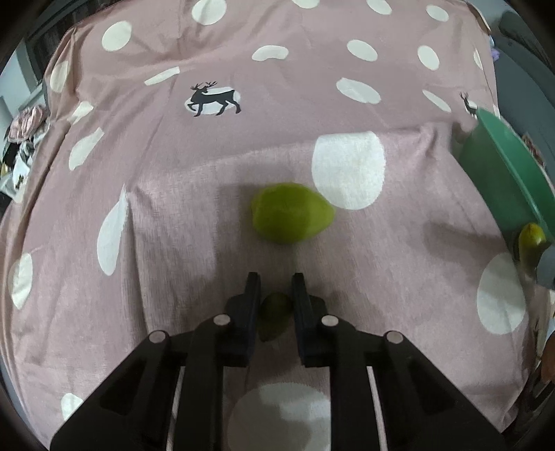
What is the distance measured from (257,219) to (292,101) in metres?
0.172

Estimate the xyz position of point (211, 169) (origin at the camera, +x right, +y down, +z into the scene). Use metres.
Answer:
(-0.044, -0.038, 0.131)

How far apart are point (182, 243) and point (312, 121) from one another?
0.168m

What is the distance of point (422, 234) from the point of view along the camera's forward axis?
14.1 centimetres

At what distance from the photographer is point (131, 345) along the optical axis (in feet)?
0.254

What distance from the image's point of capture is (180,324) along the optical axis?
0.327 feet

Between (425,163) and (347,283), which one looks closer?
(347,283)

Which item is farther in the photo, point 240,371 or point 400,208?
point 400,208

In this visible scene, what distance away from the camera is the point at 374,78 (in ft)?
0.882

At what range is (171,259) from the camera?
116mm

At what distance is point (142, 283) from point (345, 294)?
0.121 meters

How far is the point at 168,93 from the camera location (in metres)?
0.226

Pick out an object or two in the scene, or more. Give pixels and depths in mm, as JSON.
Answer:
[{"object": "small dark green fruit", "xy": [274, 314], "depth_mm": 115}, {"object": "pink spotted cloth", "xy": [173, 194], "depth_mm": 127}, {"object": "larger light green fruit", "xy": [291, 212], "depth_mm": 115}]

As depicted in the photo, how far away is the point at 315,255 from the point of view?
0.135 metres

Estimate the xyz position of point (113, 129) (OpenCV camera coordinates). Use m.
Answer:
(-0.207, -0.122, 0.187)

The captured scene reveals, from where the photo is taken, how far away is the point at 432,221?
14.3 cm

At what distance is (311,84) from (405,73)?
0.270 m

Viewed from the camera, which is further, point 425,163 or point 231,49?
point 231,49
